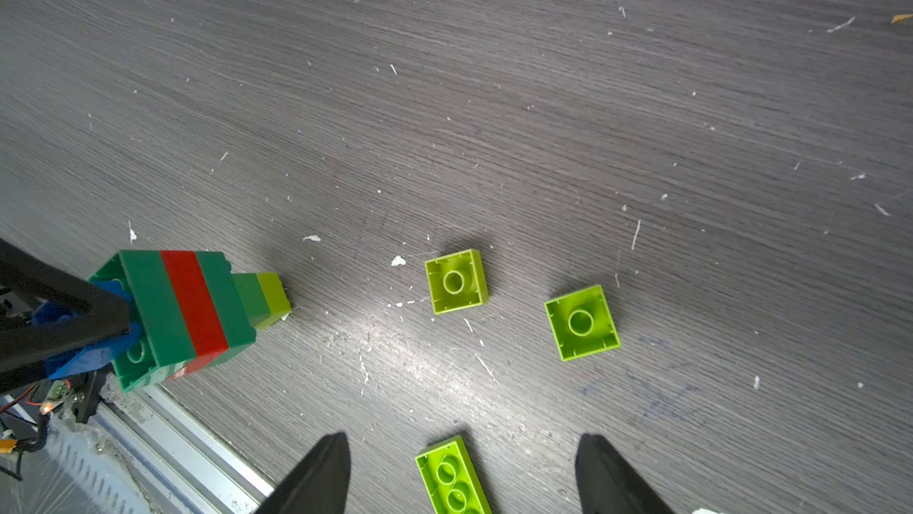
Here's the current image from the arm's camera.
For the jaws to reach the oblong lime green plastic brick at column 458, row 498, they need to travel 1 cm to the left, 14 cm down and 7 cm forward.
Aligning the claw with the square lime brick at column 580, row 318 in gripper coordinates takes 6 cm to the right and 3 cm down.
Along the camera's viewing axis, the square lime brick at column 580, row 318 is 19 cm out.
